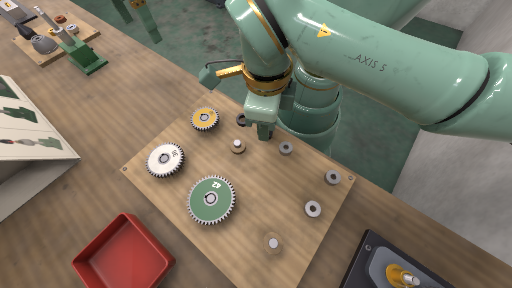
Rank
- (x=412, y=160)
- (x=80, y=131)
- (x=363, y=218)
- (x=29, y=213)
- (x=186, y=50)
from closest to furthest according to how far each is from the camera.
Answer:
(x=363, y=218)
(x=29, y=213)
(x=80, y=131)
(x=412, y=160)
(x=186, y=50)

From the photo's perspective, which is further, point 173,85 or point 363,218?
point 173,85

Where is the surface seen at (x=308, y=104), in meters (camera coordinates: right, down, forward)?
(0.199, -0.150, 0.711)

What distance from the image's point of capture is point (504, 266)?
1.005ft

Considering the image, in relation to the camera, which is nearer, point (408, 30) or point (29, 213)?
point (29, 213)

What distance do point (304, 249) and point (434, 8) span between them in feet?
9.271

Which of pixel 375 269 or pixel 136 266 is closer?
pixel 375 269

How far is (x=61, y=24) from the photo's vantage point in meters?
0.652

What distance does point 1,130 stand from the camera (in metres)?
0.367

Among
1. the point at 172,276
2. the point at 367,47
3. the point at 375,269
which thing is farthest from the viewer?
the point at 172,276

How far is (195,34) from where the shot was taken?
79.94 inches

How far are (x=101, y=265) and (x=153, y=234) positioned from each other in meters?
0.091

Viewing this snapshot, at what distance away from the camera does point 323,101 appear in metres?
0.692

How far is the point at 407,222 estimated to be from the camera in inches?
13.42

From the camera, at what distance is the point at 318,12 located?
16.5 cm

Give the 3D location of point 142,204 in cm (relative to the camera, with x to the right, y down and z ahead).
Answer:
(-22.5, 12.0, 37.2)

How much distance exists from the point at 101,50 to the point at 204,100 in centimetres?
42.7

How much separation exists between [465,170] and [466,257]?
0.653 meters

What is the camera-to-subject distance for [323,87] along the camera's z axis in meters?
0.636

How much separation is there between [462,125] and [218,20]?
248.7cm

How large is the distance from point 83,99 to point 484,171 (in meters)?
1.298

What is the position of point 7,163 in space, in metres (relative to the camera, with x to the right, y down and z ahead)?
(-0.513, 0.040, 0.388)

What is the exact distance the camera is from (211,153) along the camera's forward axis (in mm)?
405
